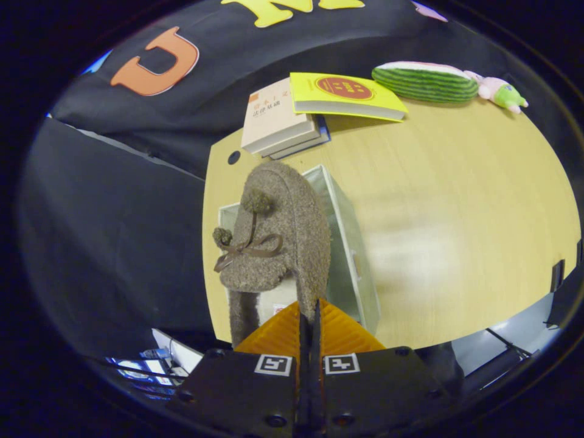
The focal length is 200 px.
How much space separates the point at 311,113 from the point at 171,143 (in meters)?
0.65

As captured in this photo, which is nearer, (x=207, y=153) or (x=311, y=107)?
(x=311, y=107)

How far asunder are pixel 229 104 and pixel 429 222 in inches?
28.64

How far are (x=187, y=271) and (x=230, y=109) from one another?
82.9cm

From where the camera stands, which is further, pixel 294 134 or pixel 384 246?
pixel 294 134

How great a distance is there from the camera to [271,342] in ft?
0.27

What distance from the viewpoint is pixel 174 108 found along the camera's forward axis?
499 mm

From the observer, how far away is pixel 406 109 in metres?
0.33

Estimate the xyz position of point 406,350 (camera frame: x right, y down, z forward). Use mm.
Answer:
(49, 67, 55)

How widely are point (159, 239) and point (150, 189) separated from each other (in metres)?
0.26

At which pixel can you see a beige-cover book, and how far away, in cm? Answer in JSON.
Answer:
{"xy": [272, 118], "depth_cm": 38.9}

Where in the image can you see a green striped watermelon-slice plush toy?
(426, 82)

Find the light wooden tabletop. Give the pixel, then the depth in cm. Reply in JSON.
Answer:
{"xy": [460, 213], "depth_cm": 26.6}

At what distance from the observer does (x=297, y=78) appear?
1.130ft

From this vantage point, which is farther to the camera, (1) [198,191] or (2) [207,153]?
(1) [198,191]

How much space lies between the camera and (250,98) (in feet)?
1.54

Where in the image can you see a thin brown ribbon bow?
[277,237]

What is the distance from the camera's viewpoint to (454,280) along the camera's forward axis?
238mm

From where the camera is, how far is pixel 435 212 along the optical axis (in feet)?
0.96

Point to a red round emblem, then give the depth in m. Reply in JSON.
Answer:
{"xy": [344, 91], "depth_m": 0.332}

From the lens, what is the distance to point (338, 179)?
41.7 centimetres

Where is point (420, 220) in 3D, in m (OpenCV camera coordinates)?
(0.236, 0.003, 0.306)
